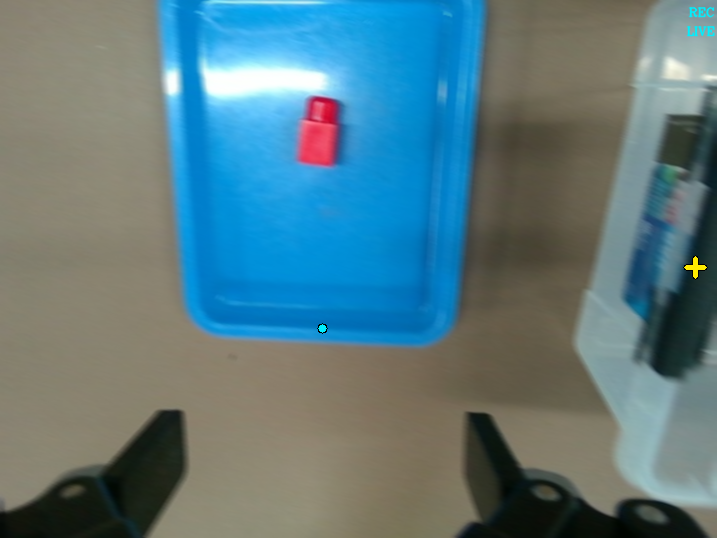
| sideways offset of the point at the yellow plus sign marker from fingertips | Right: 21.7 centimeters |
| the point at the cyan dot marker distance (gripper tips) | 30.9 centimeters |
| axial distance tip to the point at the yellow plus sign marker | 12.8 centimeters |
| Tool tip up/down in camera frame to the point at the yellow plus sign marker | Up |
